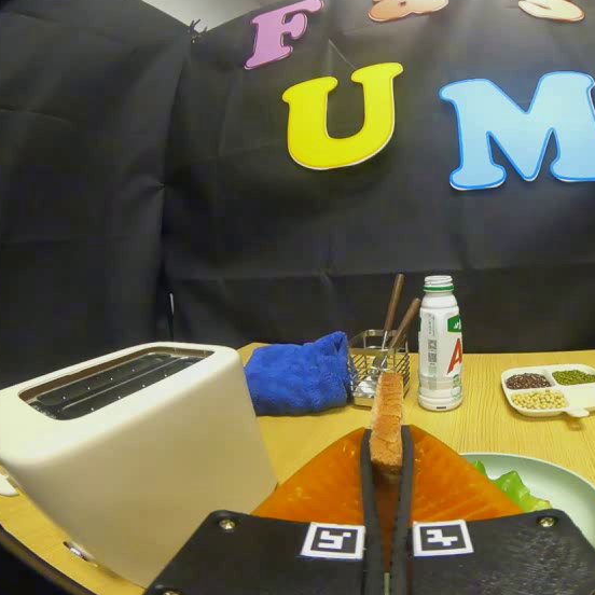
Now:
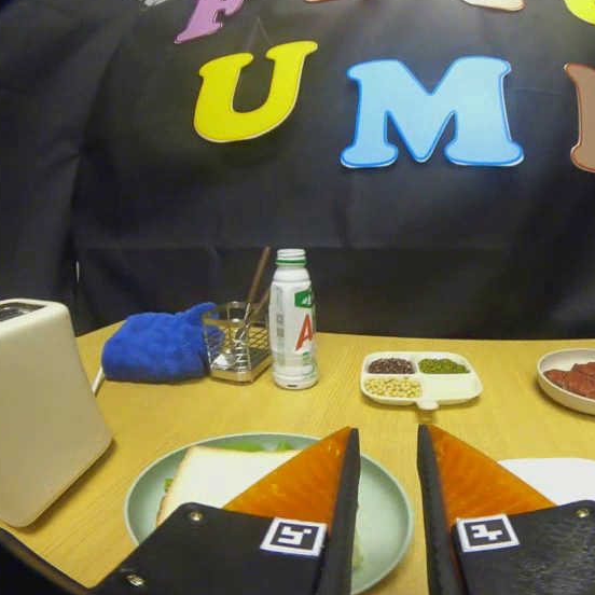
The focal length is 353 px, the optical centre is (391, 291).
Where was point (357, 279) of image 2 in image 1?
[479, 299]
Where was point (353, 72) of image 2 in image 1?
[445, 93]
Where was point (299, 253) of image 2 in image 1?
[446, 280]
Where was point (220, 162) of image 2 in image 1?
[323, 189]
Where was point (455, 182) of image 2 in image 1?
[562, 199]
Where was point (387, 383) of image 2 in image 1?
[533, 397]
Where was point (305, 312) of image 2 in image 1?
[456, 336]
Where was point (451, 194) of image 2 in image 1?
[559, 210]
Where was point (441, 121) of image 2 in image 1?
[542, 139]
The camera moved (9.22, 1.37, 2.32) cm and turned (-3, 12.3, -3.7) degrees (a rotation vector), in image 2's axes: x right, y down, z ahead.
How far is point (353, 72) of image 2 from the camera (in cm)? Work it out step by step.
In image 1: (445, 93)
Lens distortion: too large to triangulate
Estimated depth ≈ 60.9 cm
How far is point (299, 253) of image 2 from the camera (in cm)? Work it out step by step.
In image 1: (446, 280)
Lens distortion: too large to triangulate
Estimated depth ≈ 43.4 cm
